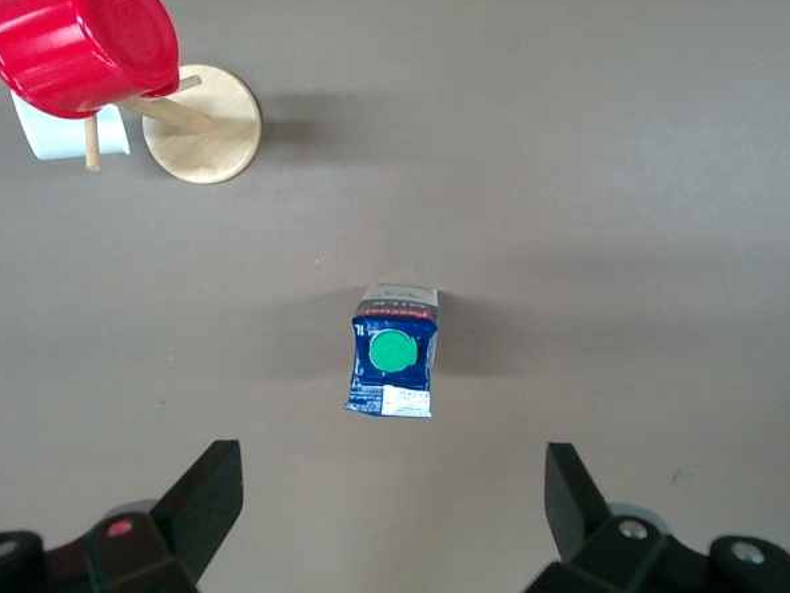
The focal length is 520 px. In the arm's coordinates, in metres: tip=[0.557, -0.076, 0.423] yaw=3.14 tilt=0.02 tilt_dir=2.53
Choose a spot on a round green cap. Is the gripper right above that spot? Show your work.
Round green cap: at (392, 351)
Where the gripper would land: (408, 327)
Offset right in the image ≈ -0.012 m
Offset up in the image ≈ -0.017 m
Image right, in the arm's axes = (cos(yaw), sin(yaw)) = (cos(3.14), sin(3.14)) = (-1.000, 0.002)
Image up, in the arm's axes = (-sin(yaw), cos(yaw)) = (-0.002, -1.000)
Move = offset right * image right + offset up * image up = -0.012 * (-1.000, 0.002) + (-0.017) * (-0.002, -1.000) = (0.012, 0.017) m
New position = tip + move = (0.557, -0.076) + (0.012, 0.017) = (0.569, -0.059) m
Distance to move = sqrt(0.012^2 + 0.017^2) = 0.021 m
Lined up (within 0.02 m)? 0.021 >= 0.02, so no
